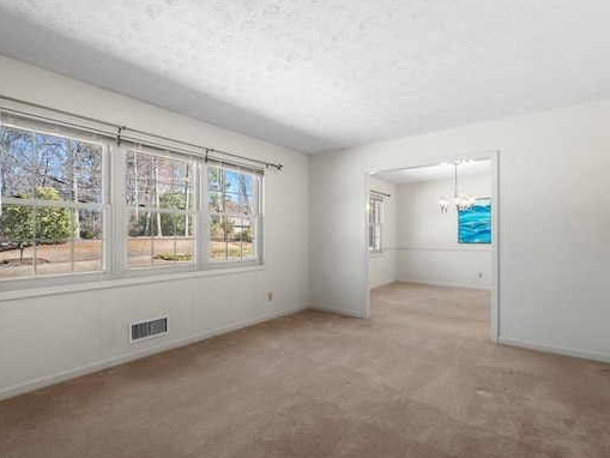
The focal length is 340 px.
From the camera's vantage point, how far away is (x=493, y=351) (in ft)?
11.7

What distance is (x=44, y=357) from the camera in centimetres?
270

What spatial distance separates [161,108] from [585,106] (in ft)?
14.1

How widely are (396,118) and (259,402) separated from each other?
3156mm

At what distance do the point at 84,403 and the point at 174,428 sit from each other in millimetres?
818

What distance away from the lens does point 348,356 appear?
3.42 metres

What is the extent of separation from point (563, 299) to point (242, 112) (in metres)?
3.85

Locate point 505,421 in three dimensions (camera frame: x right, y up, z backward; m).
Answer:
(1.30, -1.25, -2.26)

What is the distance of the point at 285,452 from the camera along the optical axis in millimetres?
1944

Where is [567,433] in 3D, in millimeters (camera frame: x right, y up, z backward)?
(1613, -1254, -2138)

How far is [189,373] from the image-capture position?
2991mm

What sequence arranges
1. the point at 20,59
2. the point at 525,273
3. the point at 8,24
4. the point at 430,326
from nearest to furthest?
1. the point at 8,24
2. the point at 20,59
3. the point at 525,273
4. the point at 430,326

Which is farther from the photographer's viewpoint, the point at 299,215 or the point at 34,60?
the point at 299,215

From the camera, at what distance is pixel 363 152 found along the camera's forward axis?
4.97 meters

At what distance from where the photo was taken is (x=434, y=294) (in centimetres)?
693

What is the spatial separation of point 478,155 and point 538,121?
2.13ft

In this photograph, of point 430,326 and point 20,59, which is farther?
point 430,326

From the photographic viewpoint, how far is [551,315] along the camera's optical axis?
3547 millimetres

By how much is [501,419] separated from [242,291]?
3.02 meters

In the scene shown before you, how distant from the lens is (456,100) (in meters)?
3.31

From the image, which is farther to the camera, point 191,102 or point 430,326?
point 430,326

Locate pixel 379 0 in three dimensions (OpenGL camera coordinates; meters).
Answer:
(0.41, 1.28, -1.86)

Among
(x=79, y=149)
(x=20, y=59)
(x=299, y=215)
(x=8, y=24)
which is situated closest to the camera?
(x=8, y=24)
